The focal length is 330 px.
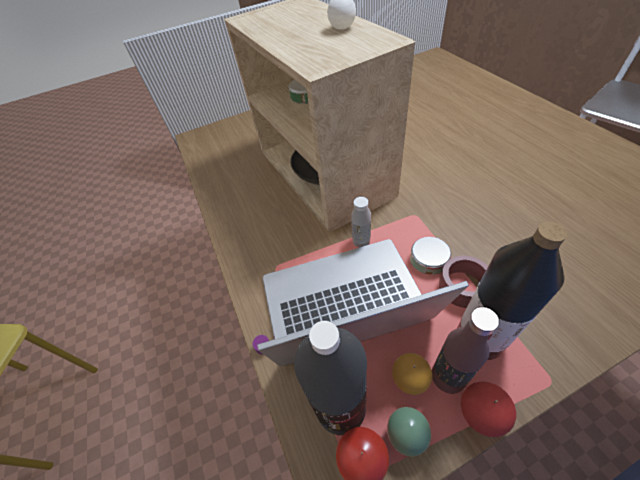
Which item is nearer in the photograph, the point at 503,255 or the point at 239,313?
the point at 503,255

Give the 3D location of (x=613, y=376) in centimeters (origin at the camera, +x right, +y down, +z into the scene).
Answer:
(119.2, 55.4, 134.0)

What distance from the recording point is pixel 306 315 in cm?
68.1

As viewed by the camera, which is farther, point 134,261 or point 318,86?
point 134,261

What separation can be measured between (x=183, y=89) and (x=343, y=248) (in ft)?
2.633

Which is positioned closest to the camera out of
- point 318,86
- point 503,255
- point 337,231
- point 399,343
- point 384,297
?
point 503,255

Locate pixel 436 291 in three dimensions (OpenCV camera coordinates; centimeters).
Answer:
(16.9, 7.5, 47.9)

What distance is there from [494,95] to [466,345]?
3.395 feet

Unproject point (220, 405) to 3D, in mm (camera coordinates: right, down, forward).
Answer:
(-430, 715, 1427)

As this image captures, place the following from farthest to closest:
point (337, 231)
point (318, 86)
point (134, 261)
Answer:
1. point (134, 261)
2. point (337, 231)
3. point (318, 86)

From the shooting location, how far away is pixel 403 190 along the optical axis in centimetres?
90.0

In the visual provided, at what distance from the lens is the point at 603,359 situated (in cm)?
58.3

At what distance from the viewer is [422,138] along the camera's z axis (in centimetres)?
103.7

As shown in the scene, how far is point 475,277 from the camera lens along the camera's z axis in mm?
707

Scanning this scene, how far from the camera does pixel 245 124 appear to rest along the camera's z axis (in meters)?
1.198

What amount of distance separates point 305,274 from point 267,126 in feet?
1.680

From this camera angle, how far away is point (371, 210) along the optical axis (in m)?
0.865

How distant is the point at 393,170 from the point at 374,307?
0.339 meters

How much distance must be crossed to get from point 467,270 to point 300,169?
0.518 metres

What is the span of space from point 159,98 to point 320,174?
74.8cm

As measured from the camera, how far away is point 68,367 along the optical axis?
1.610 meters

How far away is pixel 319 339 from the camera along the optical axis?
13.20 inches
